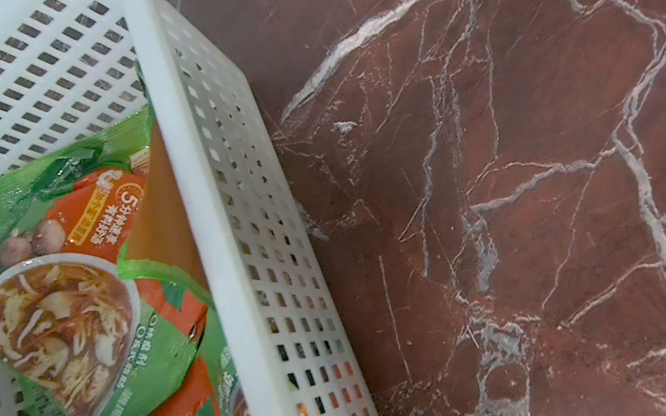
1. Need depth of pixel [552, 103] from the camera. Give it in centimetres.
22.2 centimetres.
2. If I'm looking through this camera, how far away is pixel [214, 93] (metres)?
0.259 metres.
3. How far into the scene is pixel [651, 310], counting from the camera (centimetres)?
19.2 centimetres.
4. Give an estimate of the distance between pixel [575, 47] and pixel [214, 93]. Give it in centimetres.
17.2 centimetres.
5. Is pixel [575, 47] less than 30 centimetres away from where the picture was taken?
Yes.
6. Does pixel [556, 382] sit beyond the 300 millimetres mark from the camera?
No.
